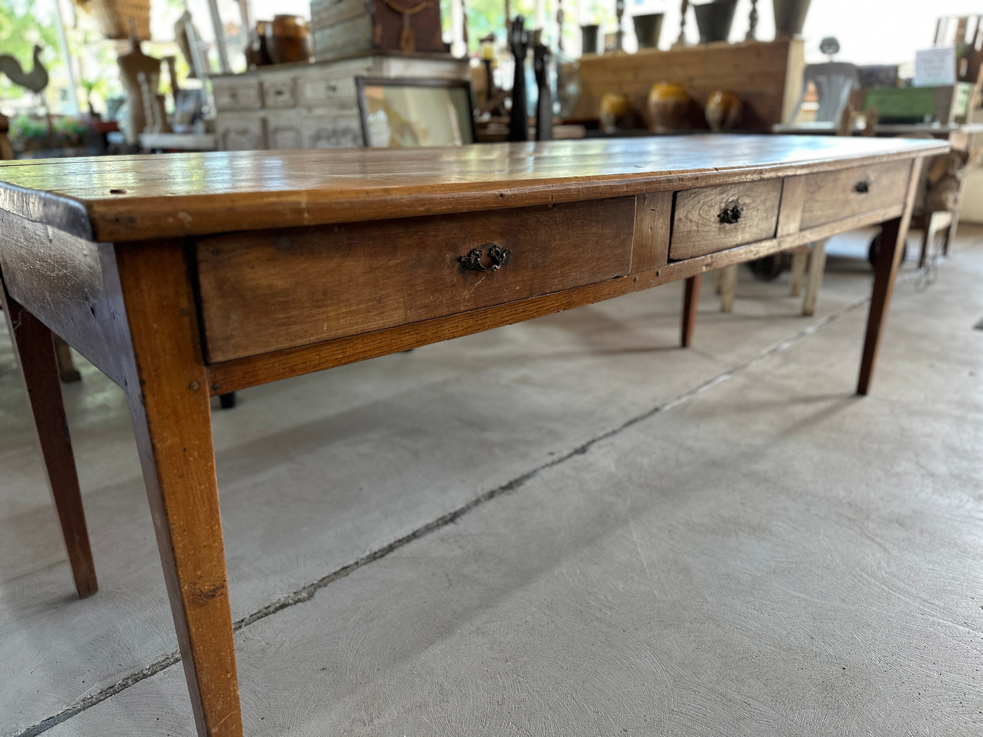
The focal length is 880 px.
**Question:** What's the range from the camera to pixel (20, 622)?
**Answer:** Approx. 1.91 m.

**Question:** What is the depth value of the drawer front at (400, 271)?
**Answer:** Approx. 1.53 m.

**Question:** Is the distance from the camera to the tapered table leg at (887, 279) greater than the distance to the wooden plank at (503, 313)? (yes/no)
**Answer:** Yes.

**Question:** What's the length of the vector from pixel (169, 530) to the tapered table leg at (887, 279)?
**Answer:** Approx. 2.22 m.

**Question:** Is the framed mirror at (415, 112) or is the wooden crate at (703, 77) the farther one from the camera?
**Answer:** The wooden crate.

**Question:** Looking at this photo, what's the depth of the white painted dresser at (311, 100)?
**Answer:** Approx. 4.25 m.

